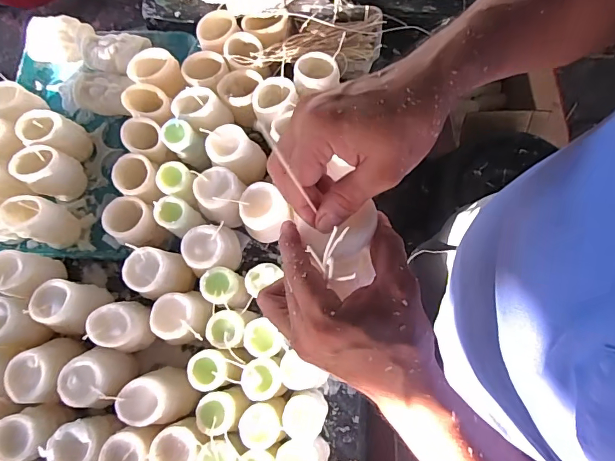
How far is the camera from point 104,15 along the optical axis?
1681mm

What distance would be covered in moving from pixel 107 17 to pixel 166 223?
1.474 m

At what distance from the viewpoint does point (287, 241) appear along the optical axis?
0.972ft

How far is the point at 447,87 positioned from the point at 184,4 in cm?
68.5

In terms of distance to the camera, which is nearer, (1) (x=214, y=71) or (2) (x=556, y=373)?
(2) (x=556, y=373)

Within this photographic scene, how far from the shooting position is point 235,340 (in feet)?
1.877

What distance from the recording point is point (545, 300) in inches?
10.30

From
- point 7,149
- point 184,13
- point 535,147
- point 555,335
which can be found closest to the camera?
point 555,335

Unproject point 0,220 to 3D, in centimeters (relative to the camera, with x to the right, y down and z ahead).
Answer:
(-46.8, -1.5, 66.0)

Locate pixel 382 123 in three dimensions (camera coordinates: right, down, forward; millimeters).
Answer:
(46, -66, 255)

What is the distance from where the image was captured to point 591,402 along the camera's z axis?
0.227m

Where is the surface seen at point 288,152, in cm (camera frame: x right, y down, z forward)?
(-1.2, -5.3, 28.2)

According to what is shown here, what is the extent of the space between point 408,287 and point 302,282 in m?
0.071

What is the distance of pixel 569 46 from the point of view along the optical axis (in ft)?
1.088

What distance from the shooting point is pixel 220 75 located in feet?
2.260

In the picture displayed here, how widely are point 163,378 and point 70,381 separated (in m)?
0.115

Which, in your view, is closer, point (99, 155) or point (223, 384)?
point (223, 384)

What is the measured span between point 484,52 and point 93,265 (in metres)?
0.675

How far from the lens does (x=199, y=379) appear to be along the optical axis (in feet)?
1.828

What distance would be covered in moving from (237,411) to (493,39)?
50.3cm

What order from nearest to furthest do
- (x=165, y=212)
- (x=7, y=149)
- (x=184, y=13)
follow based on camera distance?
1. (x=165, y=212)
2. (x=7, y=149)
3. (x=184, y=13)

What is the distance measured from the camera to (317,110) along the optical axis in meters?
0.257

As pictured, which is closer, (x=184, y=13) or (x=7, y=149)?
(x=7, y=149)
